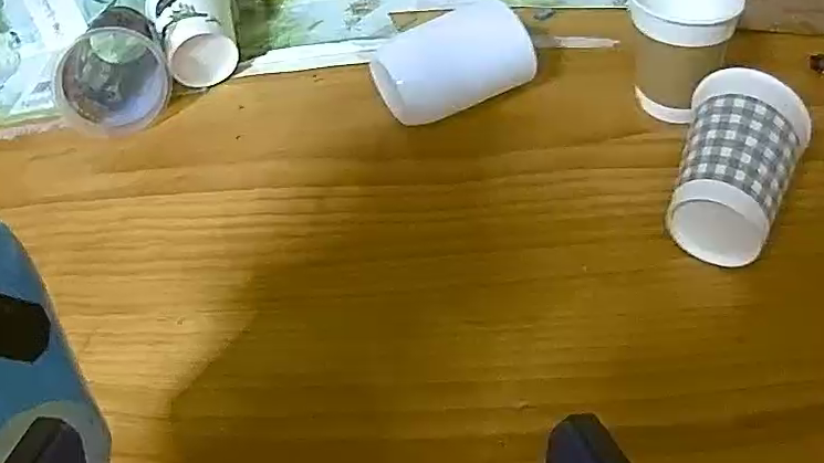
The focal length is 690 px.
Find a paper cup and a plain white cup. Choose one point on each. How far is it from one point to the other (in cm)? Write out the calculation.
Paper cup: pixel (752, 125), depth ≈ 28.2 cm
Plain white cup: pixel (470, 55), depth ≈ 39.4 cm
Difference across the image ≈ 13.2 cm
Depth difference = 39.4 - 28.2 = 11.2 cm
Straight-line distance = sqrt(difference across the image^2 + depth difference^2) = sqrt(13.2^2 + 11.2^2) = 17.3 cm
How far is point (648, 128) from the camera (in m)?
0.381
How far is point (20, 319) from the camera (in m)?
0.188
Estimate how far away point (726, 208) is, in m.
0.275
